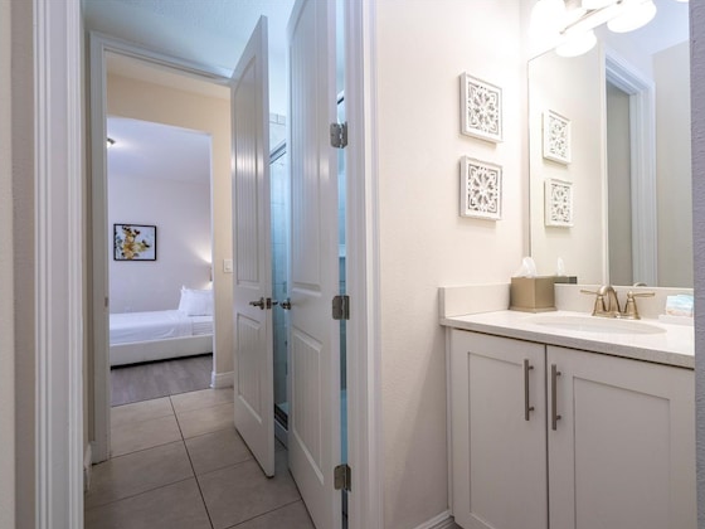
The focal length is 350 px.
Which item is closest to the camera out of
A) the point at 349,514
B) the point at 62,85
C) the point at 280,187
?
the point at 62,85

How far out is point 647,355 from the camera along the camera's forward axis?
82 cm

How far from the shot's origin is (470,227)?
146 cm

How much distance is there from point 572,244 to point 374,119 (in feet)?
3.55

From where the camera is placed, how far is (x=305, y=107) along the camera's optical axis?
154 cm

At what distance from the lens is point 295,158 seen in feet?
5.56

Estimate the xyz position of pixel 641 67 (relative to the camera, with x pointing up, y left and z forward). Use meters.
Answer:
(0.78, -1.15, 1.37)

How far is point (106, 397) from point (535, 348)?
7.38 feet

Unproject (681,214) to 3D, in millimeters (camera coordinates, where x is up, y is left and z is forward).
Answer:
(182, -1207, 1249)

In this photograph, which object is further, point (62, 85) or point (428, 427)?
point (428, 427)

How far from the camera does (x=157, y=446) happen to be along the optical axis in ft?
6.95

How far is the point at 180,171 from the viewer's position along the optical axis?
18.1 feet

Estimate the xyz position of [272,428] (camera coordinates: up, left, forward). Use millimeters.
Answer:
(-807, 390, 1744)

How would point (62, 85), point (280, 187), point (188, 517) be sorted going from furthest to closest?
point (280, 187), point (188, 517), point (62, 85)

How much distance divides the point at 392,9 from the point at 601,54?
3.16 feet

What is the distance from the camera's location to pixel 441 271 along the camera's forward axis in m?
1.36

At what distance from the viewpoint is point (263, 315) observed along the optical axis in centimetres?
175

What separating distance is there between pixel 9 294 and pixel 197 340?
376cm

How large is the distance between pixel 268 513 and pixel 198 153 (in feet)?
14.1

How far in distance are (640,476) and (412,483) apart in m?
0.70

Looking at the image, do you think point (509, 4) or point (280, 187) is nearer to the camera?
point (509, 4)

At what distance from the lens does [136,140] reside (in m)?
4.13
